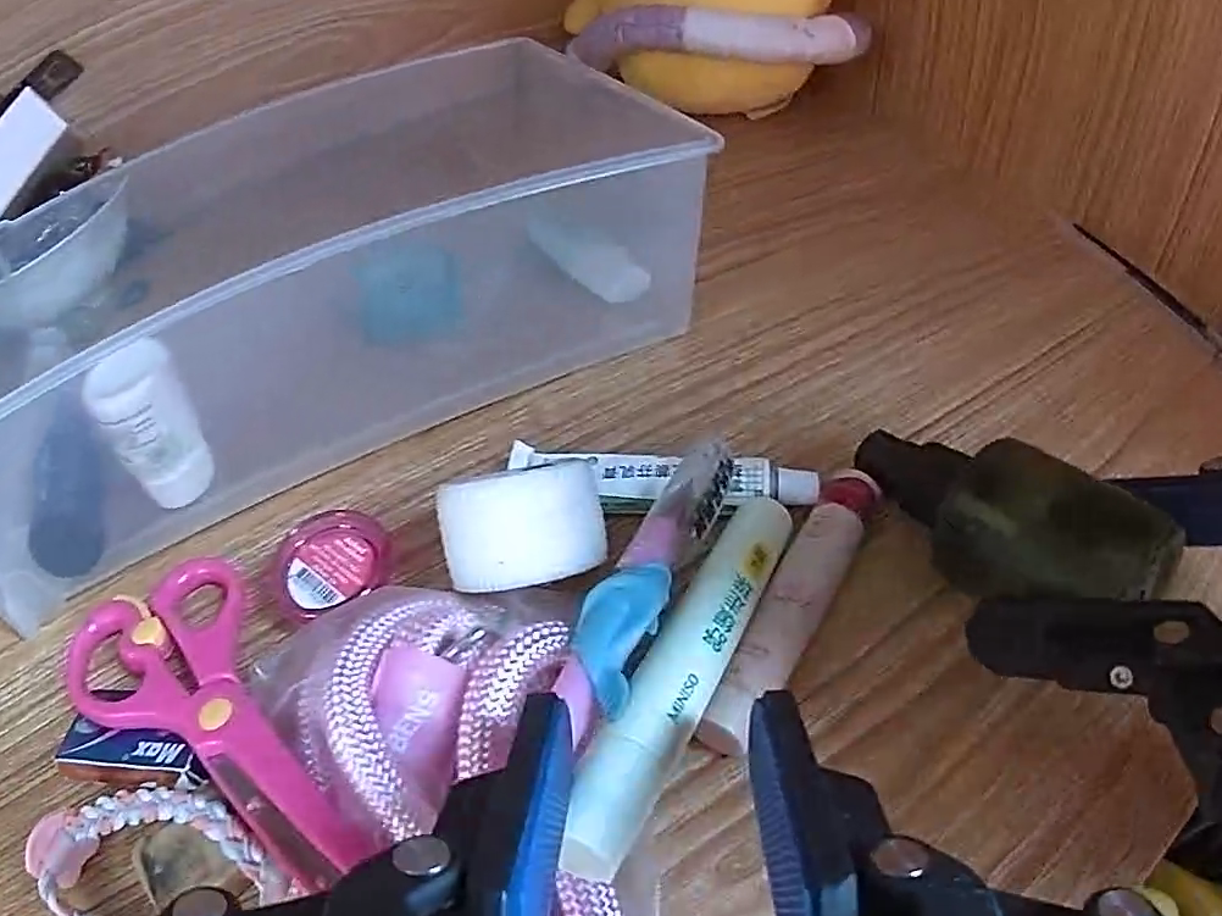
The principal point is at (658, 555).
<question>Find the bottle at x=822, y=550 in the camera frame (x right, y up, z backward) and report its coordinates in centimetres.</question>
<answer>(3.9, -0.6, -18.1)</answer>
<question>Please provide the camera-relative position of the pale green tube as an (x, y, z) triple in centimetres, using the convention x right, y up, z backward.</question>
<answer>(-0.5, -4.0, -12.8)</answer>
